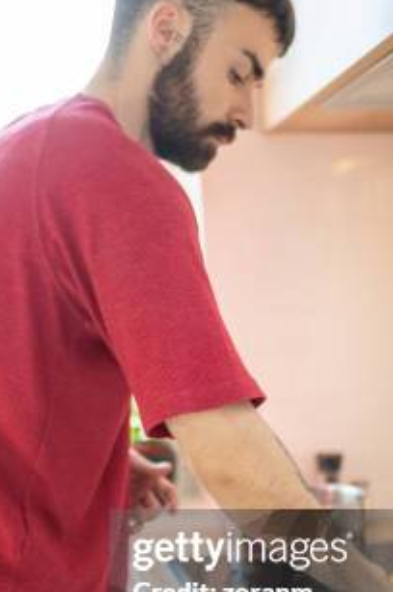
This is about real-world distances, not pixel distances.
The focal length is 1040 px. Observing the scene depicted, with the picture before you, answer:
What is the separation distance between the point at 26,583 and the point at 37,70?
1.13 metres

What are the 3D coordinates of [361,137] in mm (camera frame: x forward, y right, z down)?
(1819, 284, -272)

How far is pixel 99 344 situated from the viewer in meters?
1.05

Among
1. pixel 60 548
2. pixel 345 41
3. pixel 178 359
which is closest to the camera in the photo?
pixel 178 359

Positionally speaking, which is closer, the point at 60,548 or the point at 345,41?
the point at 60,548

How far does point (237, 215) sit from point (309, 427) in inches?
15.3

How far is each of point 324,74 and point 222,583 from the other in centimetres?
66

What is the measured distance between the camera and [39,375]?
1036 mm

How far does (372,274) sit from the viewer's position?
1.82 metres

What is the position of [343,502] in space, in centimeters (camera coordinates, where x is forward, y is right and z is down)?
(157, 23, 31)

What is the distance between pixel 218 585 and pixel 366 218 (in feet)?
2.60

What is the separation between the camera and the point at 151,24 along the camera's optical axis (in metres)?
1.16

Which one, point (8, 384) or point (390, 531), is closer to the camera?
point (8, 384)

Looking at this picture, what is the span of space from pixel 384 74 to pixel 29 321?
0.57m

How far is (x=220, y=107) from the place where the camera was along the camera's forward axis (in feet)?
3.92

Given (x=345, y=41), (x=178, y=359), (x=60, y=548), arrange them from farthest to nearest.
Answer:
(x=345, y=41)
(x=60, y=548)
(x=178, y=359)

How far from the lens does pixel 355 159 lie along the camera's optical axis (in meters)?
1.82

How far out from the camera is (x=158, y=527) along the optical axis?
1491 mm

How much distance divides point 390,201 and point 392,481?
0.49 metres

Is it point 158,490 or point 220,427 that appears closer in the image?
point 220,427

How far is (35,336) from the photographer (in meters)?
1.02

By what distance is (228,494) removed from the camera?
938 millimetres

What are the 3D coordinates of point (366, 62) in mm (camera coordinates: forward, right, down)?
(1257, 202, -276)
